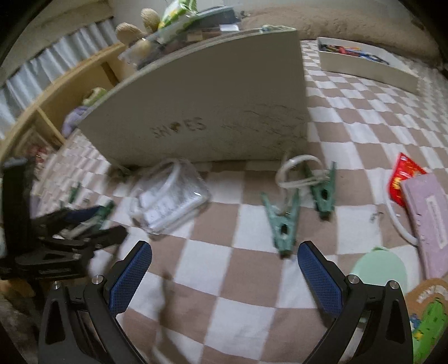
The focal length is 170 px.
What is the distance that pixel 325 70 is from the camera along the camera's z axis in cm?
26.7

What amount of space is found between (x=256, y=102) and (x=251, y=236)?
0.325 feet

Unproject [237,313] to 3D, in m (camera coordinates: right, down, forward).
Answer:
(0.008, 0.077, 0.091)

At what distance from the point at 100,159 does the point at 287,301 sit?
0.410 metres

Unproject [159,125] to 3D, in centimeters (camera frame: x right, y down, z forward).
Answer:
(-6.5, -6.7, 15.3)

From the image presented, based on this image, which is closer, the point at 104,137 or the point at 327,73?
the point at 104,137

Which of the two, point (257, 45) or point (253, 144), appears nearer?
point (257, 45)

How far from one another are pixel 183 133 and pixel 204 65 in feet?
0.243

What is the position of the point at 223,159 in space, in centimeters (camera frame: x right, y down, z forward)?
(-0.2, -3.4, 17.8)

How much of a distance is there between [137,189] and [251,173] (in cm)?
13.9

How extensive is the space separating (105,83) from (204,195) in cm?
127.5

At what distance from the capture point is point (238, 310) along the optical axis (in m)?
0.092

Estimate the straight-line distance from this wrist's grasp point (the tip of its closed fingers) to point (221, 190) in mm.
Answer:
48

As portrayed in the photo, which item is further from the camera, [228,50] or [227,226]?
[227,226]

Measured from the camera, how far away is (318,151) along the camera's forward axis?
14.8 cm

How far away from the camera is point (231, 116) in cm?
13.1

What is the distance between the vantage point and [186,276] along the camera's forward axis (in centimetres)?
11.7

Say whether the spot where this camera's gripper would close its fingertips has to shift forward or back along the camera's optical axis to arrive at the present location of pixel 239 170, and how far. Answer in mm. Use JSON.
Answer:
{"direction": "forward", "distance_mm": 37}

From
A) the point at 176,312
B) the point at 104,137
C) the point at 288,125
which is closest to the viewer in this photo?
the point at 176,312

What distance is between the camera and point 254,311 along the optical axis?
0.088 meters

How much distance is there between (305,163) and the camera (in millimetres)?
145

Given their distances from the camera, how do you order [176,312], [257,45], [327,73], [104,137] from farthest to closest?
[327,73]
[104,137]
[176,312]
[257,45]

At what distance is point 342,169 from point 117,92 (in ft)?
0.735

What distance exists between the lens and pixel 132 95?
126 millimetres

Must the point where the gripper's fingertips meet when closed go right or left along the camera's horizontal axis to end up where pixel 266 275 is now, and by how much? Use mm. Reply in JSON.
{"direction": "right", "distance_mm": 25}

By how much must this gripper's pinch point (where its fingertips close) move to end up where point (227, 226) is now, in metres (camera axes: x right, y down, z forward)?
(0.000, -0.009, 0.005)

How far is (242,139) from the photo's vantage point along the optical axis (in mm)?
148
